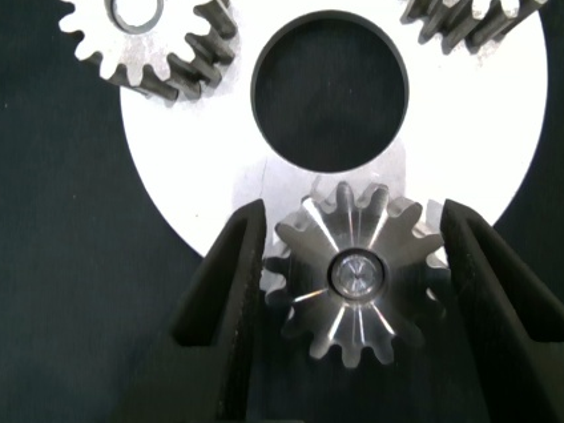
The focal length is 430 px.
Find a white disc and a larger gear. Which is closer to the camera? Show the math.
White disc: pixel (188, 140), depth ~ 14.1 cm
Larger gear: pixel (355, 289), depth ~ 10.8 cm
Depths: 10.8 < 14.1
Closer: larger gear
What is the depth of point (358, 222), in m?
0.109
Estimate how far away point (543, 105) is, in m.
0.134
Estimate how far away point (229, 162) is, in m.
0.142
